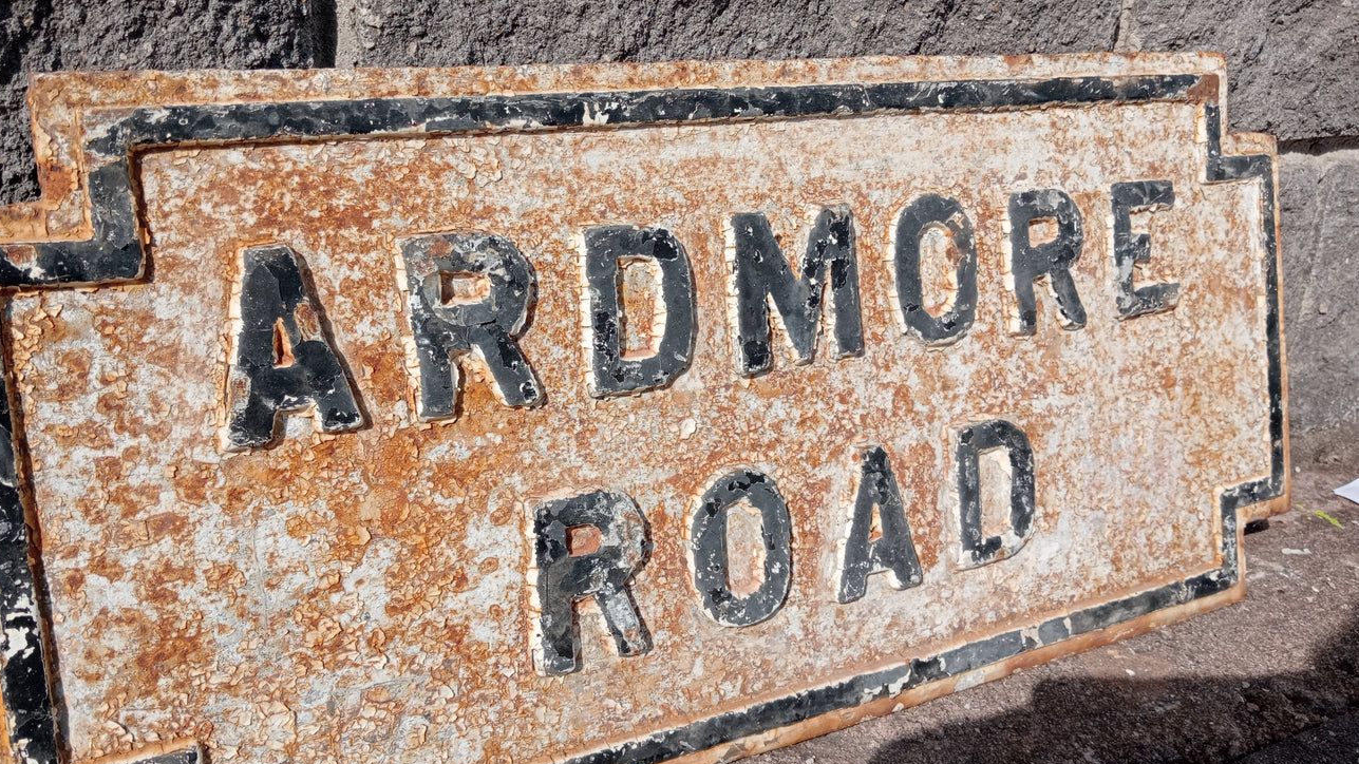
- will need to grip the letter m, how wide is it
[centimeters] Use a full sentence.
- Edge to edge, the letter m spans 8.5 cm.
- The letter o @ (718,548), length end to end, in centimeters? Use a full sentence.
- A ruler laid along the letter o @ (718,548) would read about 9.1 cm.
- What would you say the width of the letter o @ (718,548) is, in centimeters? Use a full sentence.
- Side to side, the width of the letter o @ (718,548) is about 5.8 cm.
- Work out how far the rusty metal sign @ (561,428) is from the camera's viewpoint. [centimeters] Use a full sentence.
- Judging by eye, the rusty metal sign @ (561,428) is 71.6 cm from the camera.
- From where this photo was taken, how far away is the letter o @ (718,548), in centimeters? Use a full sentence.
- The range from the camera to the letter o @ (718,548) is 74.8 cm.
- From this vantage point, how far off is the letter m, in centimeters? Use a full sentence.
- The camera's distance to the letter m comes out to 75.8 cm.
